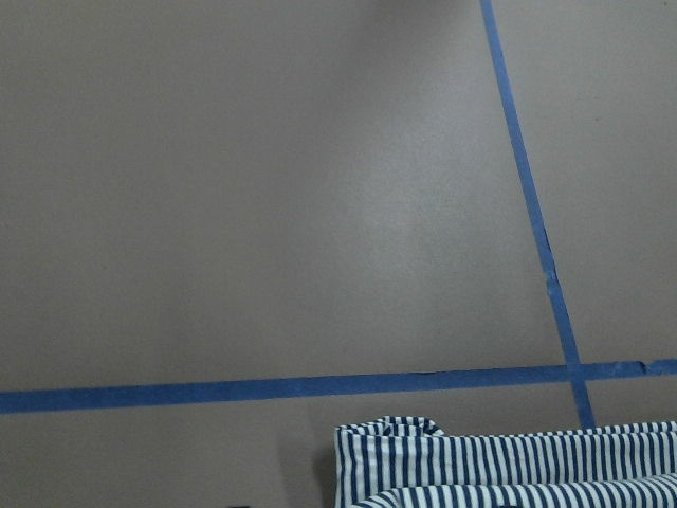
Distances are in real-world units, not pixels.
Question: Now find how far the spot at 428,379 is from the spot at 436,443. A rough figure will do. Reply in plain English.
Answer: The estimated distance from the spot at 428,379 to the spot at 436,443 is 4 cm.

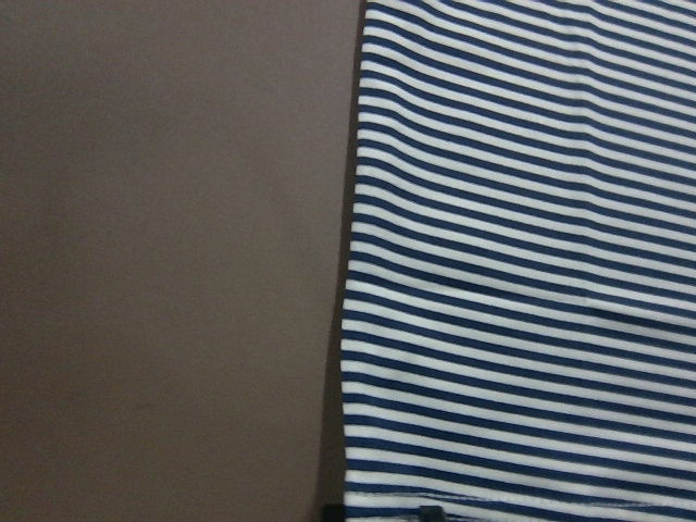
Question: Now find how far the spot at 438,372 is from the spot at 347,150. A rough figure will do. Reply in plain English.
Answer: The estimated distance from the spot at 438,372 to the spot at 347,150 is 8 cm.

